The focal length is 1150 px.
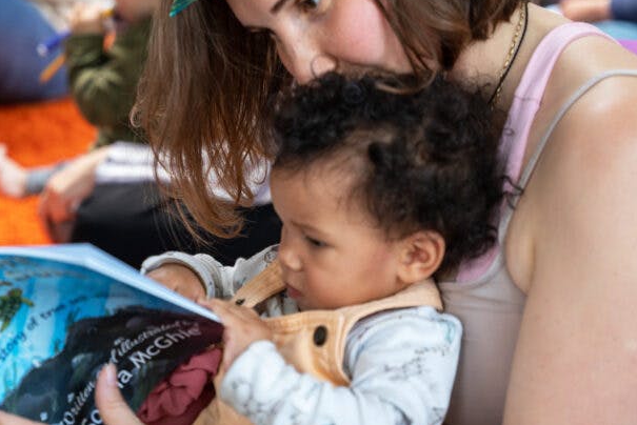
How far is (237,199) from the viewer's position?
1.20 metres

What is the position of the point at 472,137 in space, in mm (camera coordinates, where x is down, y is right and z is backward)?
(-59, 120, -911)

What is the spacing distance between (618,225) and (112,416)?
40cm

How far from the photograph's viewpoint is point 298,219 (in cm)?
94

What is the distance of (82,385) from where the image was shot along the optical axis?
927 millimetres

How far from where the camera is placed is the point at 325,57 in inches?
37.3

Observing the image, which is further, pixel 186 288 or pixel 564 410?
pixel 186 288

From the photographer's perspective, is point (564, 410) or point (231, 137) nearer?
point (564, 410)

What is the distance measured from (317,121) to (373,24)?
0.09 m

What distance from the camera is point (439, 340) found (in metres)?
0.90

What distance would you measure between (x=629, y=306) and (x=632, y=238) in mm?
48

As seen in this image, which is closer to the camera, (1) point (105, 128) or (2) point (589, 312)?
(2) point (589, 312)

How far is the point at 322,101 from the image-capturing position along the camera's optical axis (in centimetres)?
93

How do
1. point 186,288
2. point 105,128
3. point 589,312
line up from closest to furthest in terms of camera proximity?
point 589,312, point 186,288, point 105,128

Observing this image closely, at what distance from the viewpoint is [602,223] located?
82 centimetres

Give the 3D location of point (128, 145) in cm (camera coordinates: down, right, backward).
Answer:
(-11, -32, -194)

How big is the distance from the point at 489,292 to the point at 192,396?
26 centimetres

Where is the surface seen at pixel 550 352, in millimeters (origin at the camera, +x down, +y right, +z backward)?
(99, 163, -832)

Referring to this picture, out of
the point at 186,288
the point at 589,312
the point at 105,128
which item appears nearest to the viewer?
the point at 589,312

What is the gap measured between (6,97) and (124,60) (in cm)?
88

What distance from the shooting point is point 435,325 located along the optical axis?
90cm

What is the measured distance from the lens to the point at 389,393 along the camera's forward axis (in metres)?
0.84

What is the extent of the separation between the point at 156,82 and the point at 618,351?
54cm
